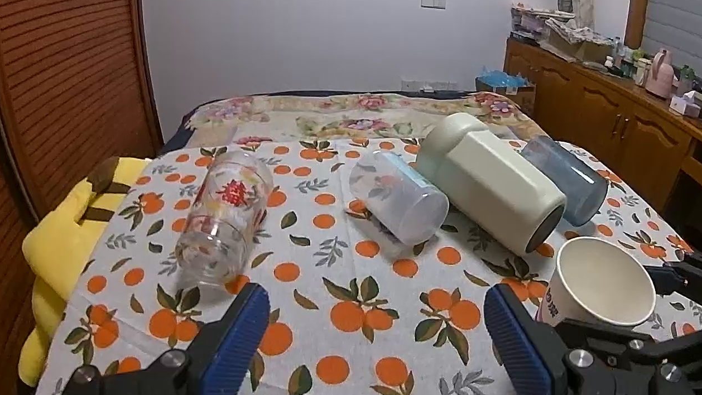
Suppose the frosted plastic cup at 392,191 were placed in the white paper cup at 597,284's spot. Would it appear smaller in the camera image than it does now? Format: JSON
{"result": "no"}
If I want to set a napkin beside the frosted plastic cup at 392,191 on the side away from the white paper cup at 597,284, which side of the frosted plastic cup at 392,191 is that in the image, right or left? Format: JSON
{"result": "left"}
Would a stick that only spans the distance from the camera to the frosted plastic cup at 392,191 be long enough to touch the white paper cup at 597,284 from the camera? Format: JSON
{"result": "yes"}
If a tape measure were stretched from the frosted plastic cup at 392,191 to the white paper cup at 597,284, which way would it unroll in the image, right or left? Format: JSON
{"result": "right"}
